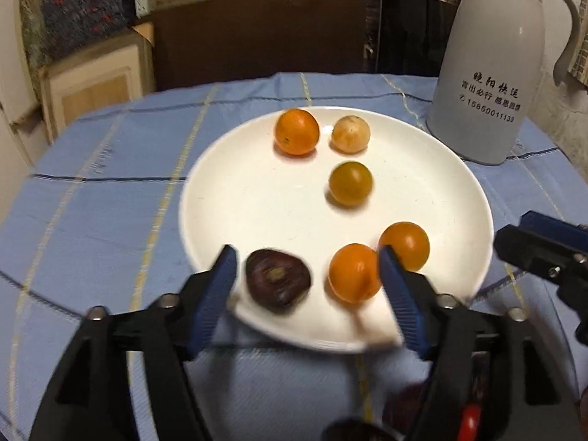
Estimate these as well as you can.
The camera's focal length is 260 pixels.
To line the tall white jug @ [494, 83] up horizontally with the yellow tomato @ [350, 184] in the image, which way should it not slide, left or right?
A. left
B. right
B. right
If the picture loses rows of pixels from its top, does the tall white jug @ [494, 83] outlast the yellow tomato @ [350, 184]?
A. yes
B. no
B. no
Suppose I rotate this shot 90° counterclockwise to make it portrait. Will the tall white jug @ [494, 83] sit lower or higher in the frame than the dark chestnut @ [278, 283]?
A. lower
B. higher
B. higher
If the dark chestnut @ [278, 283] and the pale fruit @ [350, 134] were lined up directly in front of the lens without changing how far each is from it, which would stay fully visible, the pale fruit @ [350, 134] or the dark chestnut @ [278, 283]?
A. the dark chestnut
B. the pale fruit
A. the dark chestnut
